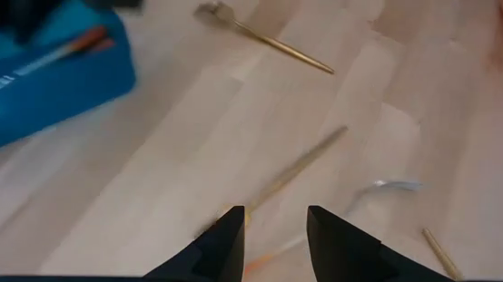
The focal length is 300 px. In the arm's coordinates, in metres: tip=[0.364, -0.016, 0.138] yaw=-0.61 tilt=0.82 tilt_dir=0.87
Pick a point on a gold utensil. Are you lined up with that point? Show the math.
Gold utensil: at (228, 17)
Where the gripper would land if it went straight down: (244, 269)
Error right in the image ≈ -0.021 m
Error up in the image ≈ 0.288 m
Image right, in the arm's axes = (cos(yaw), sin(yaw)) = (cos(-0.61), sin(-0.61)) = (0.820, -0.573)
Image up, in the arm's axes = (-sin(yaw), cos(yaw)) = (0.573, 0.820)
Move = error right · image right + error up · image up = -0.021 · (0.820, -0.573) + 0.288 · (0.573, 0.820) = (0.148, 0.248) m
Goal = tip + move = (0.364, -0.016) + (0.148, 0.248) = (0.512, 0.232) m
Distance to move = √(0.148² + 0.248²) = 0.289 m
Lined up (within 0.02 m)? 0.289 ≥ 0.02, so no
